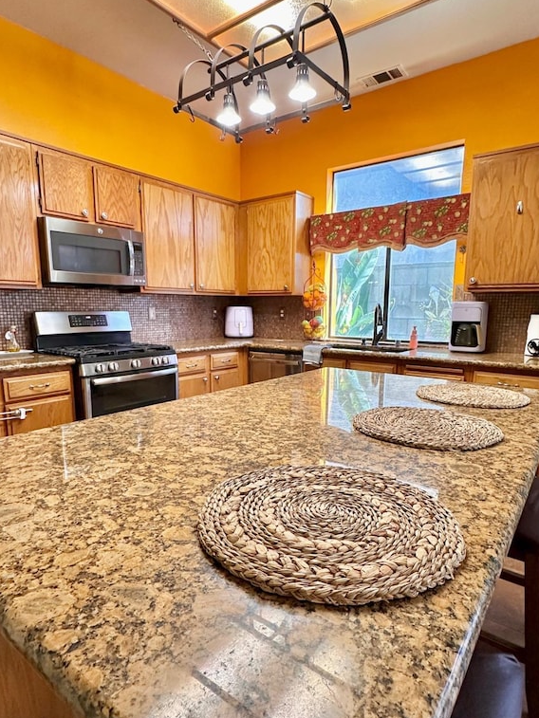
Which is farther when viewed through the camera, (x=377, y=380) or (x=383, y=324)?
(x=383, y=324)

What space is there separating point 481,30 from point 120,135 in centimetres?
275

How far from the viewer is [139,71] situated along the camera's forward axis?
3.35 metres

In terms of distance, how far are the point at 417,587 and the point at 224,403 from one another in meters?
1.03

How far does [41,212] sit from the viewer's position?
9.14 ft

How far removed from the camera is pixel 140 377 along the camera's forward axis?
296 cm

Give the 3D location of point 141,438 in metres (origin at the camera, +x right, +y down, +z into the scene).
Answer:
(-0.33, 0.20, 1.04)

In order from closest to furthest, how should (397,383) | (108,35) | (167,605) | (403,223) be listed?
(167,605), (397,383), (108,35), (403,223)

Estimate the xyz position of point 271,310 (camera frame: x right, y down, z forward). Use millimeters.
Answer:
(27, -520, 4509)

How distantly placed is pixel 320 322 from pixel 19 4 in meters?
3.07

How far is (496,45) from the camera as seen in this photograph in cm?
304

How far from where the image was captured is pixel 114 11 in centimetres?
265

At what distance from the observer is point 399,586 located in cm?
45

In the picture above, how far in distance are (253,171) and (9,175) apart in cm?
255

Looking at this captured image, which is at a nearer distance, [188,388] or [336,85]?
[336,85]

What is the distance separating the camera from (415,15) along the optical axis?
106 inches

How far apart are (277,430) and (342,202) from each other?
3.47m

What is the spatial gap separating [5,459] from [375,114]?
3.96 meters

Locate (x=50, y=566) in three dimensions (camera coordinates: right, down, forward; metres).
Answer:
(-0.28, 0.26, 0.51)

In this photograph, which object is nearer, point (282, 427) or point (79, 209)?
point (282, 427)

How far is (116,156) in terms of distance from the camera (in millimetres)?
3450

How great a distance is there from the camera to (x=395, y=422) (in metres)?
1.14

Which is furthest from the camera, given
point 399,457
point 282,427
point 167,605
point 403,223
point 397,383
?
point 403,223
